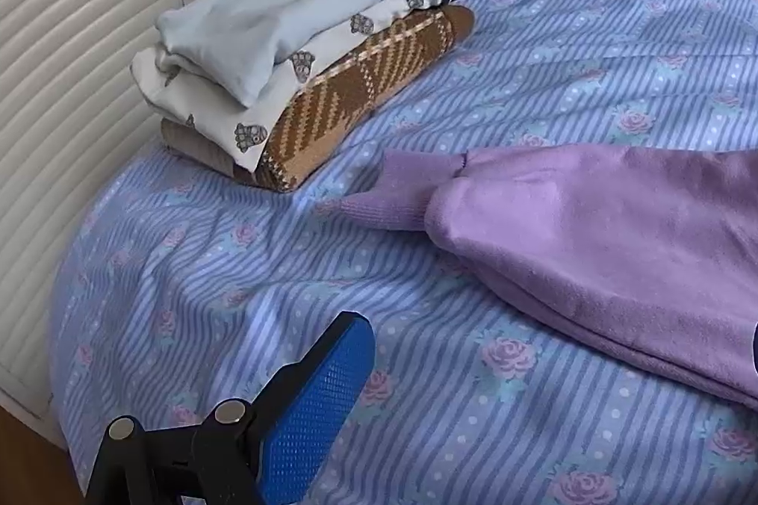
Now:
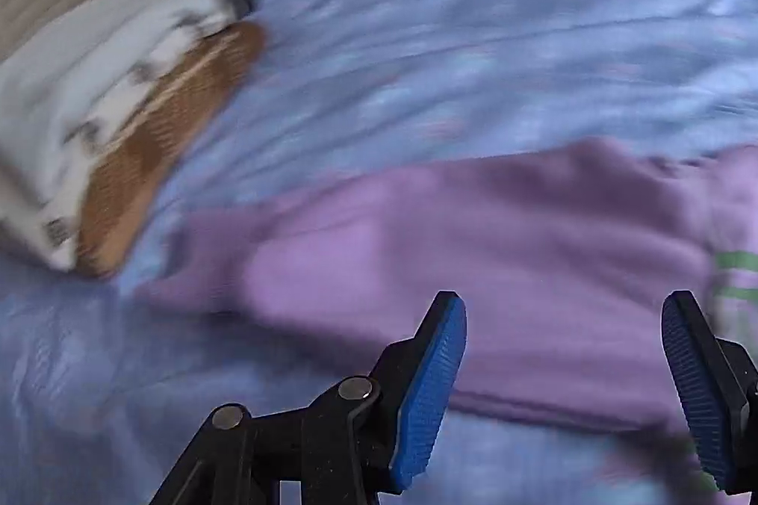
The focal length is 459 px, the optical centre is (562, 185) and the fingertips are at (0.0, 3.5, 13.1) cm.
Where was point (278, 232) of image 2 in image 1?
[476, 174]
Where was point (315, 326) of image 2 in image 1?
[496, 256]
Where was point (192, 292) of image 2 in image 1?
[377, 211]
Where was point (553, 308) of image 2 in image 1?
[712, 286]
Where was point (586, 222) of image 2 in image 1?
[754, 219]
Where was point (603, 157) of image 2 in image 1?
out of view
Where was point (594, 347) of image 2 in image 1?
[741, 327]
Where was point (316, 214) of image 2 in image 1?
[508, 169]
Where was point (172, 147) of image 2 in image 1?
[372, 96]
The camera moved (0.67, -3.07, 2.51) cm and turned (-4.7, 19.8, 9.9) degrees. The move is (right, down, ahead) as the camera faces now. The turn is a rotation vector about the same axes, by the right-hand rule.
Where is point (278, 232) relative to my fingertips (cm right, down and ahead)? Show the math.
Match in image 1: (476, 174)
Lens distortion: too large to triangulate
Depth by eye ≈ 17.8 cm
Right of the camera ≈ -12.8 cm
Down from the camera ≈ 2.2 cm
Offset = (right, down, depth) - fingertips = (-12.8, 2.2, 17.8) - (0.0, 3.5, 13.1) = (-12.8, -1.3, 4.7) cm
If I closed now, would that point be between the fingertips? no
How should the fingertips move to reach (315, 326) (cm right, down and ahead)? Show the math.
Match in image 1: (496, 256)
Lens distortion: too large to triangulate
Depth by eye ≈ 15.8 cm
Right of the camera ≈ -9.9 cm
Down from the camera ≈ 5.7 cm
Offset = (right, down, depth) - fingertips = (-9.9, 5.7, 15.8) - (0.0, 3.5, 13.1) = (-9.9, 2.2, 2.7) cm
If I closed now, would that point be between the fingertips? no
